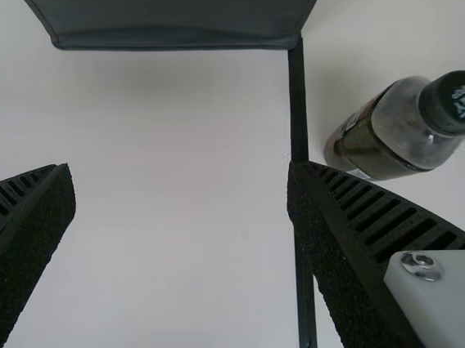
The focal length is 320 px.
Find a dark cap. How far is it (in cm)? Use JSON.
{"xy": [444, 103], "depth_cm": 19.8}
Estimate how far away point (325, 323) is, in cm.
31.9
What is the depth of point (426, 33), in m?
0.397
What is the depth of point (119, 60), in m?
0.388
